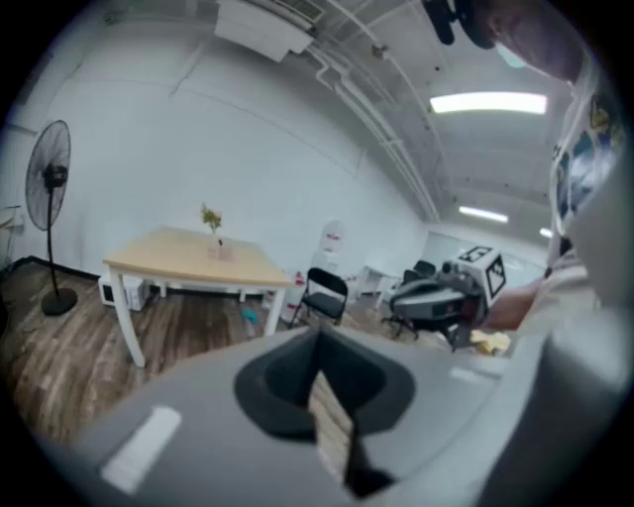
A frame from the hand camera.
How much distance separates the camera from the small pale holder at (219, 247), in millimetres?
805 mm
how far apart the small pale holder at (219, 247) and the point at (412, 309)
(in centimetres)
97 cm
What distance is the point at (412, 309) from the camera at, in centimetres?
16 cm
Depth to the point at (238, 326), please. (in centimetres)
129 cm
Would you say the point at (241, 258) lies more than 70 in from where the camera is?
no
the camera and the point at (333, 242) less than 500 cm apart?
yes
